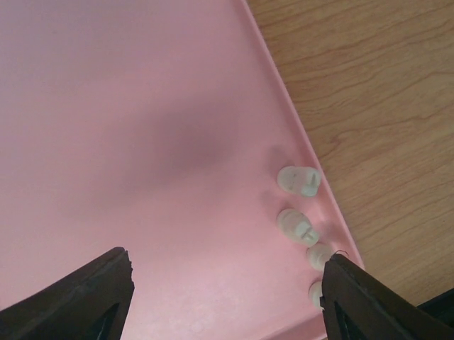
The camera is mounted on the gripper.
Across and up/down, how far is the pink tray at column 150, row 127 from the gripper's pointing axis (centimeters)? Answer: 5.0 to the left and 2.1 up
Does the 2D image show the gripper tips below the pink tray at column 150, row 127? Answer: yes
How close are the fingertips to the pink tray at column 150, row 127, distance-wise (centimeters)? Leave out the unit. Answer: 10.9
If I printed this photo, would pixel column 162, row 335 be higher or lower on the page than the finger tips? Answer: lower
